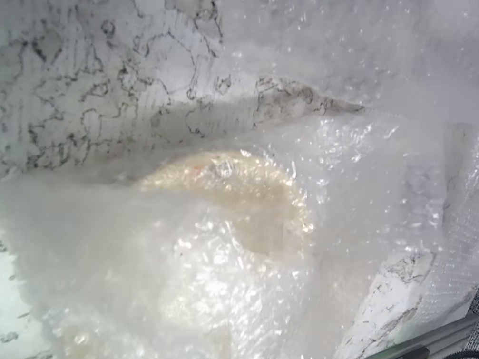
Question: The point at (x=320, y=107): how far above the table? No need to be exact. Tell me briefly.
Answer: Its height is 0 cm.

